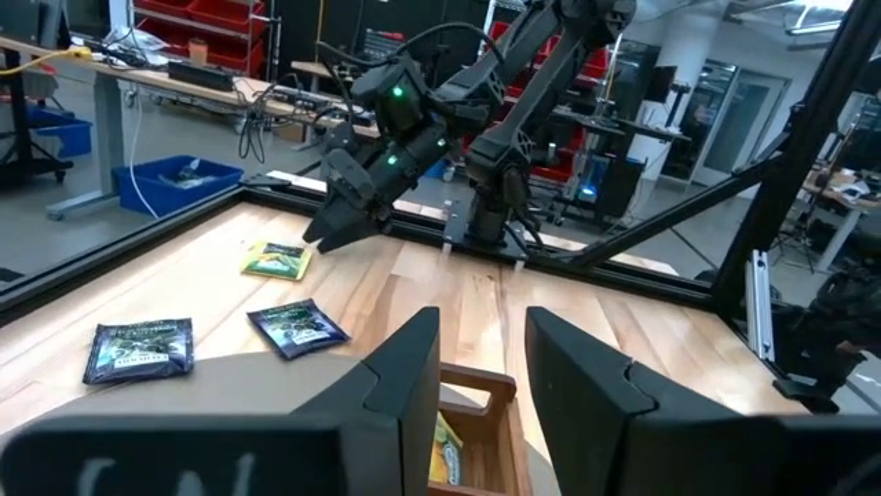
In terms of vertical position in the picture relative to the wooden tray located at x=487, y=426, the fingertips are further up.
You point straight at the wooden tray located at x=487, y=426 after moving 1.9 centimetres right and 15.9 centimetres down.
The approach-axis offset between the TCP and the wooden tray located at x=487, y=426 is 14.8 centimetres.
